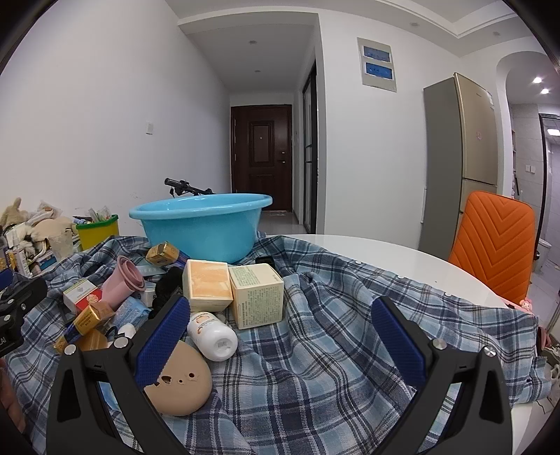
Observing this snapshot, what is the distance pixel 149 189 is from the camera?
1277 millimetres

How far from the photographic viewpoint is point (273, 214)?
162.70 inches

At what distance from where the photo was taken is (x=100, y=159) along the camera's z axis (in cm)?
74.7

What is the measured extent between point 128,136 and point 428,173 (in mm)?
2235

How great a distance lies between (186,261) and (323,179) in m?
1.48

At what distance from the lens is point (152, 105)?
112.0cm

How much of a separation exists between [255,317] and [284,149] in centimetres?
407.1

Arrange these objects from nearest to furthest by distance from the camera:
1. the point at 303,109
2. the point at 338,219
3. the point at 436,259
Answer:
the point at 436,259, the point at 338,219, the point at 303,109

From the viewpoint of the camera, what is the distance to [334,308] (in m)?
0.25

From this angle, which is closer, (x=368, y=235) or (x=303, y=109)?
(x=368, y=235)

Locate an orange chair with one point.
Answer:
(495, 245)

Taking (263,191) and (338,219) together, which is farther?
(263,191)

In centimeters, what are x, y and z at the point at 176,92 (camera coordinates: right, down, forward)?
(-90.1, -124.5, 143.4)

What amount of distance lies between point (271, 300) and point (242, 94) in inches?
171.04

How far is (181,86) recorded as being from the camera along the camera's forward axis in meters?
1.50

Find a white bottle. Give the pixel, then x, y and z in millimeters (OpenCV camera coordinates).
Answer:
[214, 336], at (-59, 93, 175)

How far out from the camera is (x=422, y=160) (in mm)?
1470

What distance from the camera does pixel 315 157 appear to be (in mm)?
2437

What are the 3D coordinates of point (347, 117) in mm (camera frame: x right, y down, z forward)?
(515, -875, 1387)
